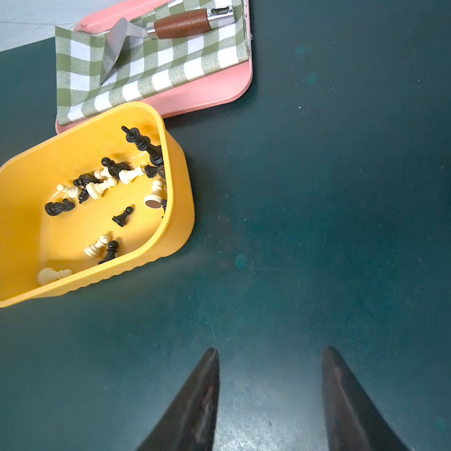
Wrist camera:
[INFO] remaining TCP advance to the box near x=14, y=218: 219 mm
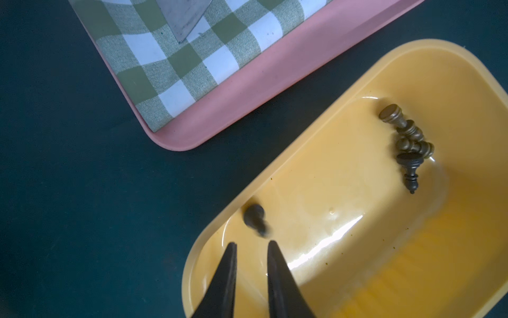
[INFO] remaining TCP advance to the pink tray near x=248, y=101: 103 mm
